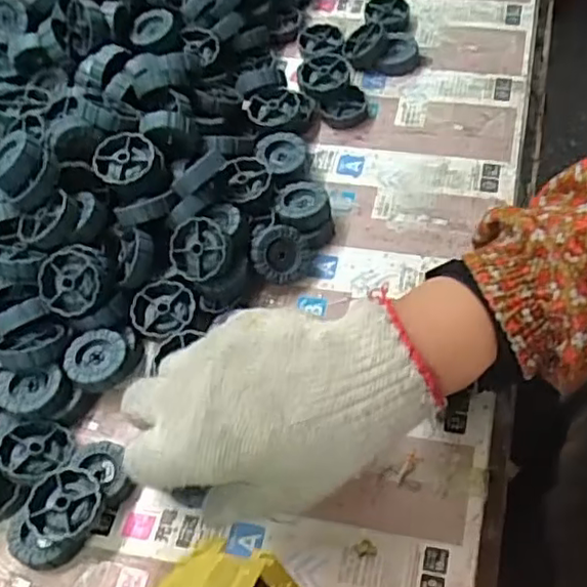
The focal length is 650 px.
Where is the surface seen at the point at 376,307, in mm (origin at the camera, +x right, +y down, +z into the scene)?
(40, 7, 312)

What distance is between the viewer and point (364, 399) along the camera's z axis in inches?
11.41

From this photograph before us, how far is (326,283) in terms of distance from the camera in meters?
0.449

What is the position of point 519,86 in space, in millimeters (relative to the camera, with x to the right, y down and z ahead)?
(182, -166, 518)

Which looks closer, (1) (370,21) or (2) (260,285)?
(2) (260,285)

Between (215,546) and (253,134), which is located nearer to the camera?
(215,546)

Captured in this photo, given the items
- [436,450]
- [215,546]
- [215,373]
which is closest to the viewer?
[215,546]

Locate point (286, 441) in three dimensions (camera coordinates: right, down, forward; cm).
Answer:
(-0.3, 6.7, 29.4)

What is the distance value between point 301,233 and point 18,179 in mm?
181

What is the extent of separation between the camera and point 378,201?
479mm

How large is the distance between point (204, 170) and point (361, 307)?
0.177 metres

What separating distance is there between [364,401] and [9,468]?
0.724ft

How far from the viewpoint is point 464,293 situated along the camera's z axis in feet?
1.005

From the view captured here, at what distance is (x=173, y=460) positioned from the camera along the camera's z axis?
0.312m

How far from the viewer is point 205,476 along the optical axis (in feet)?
1.013

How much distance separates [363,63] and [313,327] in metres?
0.295

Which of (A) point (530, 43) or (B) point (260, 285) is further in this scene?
(A) point (530, 43)

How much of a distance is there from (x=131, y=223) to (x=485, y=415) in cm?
26.1

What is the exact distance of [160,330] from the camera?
0.427 m

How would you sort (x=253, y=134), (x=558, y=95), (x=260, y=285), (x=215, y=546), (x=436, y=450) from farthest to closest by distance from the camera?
(x=558, y=95), (x=253, y=134), (x=260, y=285), (x=436, y=450), (x=215, y=546)

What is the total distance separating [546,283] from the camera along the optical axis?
11.61 inches

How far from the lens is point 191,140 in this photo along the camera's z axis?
0.472 meters

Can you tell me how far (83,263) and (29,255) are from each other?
0.134 ft
